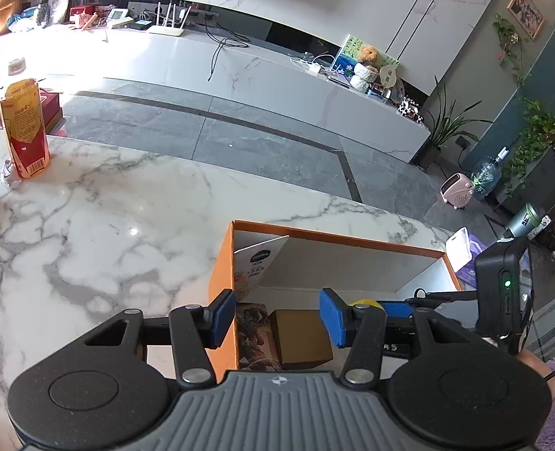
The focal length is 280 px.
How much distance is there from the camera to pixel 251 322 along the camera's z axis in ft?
0.834

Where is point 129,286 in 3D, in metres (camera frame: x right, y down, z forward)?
(-0.155, 0.063, 0.258)

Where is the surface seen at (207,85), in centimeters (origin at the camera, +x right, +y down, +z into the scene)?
(-36.0, -72.5, 128.6)

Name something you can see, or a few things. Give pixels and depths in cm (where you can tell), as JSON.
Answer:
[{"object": "yellow container", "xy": [366, 301]}, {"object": "purple tissue pack", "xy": [477, 245], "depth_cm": 46.1}]

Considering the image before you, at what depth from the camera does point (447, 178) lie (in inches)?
74.23

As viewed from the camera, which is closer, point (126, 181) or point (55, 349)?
point (55, 349)

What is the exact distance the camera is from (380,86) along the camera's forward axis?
4.687 feet

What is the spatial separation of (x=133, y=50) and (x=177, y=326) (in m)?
1.523

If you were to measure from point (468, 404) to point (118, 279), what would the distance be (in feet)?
0.991

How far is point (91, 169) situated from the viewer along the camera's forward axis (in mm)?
328

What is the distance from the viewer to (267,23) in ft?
4.165

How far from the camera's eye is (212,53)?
115.5 cm

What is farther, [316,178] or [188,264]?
[316,178]

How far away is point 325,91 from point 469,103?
3.854 feet

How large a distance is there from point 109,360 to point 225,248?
0.542 feet

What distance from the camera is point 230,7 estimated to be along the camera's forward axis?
1.143 meters

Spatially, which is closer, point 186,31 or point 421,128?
point 186,31

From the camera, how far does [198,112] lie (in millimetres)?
1209
